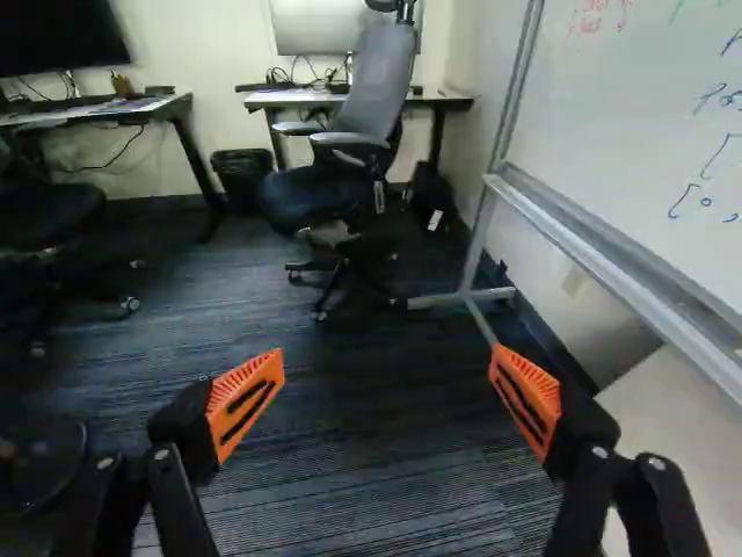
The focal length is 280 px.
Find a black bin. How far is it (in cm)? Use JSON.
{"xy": [241, 174], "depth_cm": 183.7}
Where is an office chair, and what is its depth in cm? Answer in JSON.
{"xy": [331, 174], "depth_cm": 118.8}
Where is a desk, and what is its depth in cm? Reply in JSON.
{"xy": [435, 101], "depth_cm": 151.2}
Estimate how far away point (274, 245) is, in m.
1.739
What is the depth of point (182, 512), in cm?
8.4
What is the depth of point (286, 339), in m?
1.201
